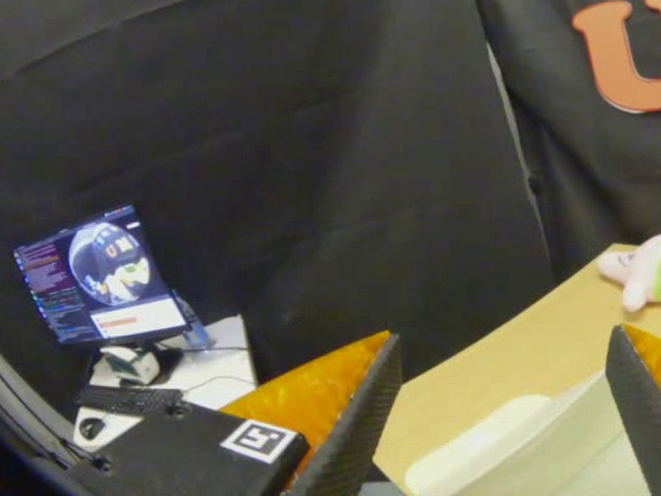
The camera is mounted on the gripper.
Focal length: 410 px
The camera is separated from point x=207, y=152 by 919 mm.
The camera is separated from point x=247, y=129 by 910 mm.
In camera coordinates, point x=408, y=285 has a depth of 1029 mm.
The distance between the lens and point x=365, y=144 is 927 mm.
The segment joining point x=536, y=194 and point x=245, y=337 has a length of 903 mm.
In this image, the depth of point x=245, y=337 is roughly 1063 mm.
From where the picture was taken, point x=536, y=194 is about 959 mm away.
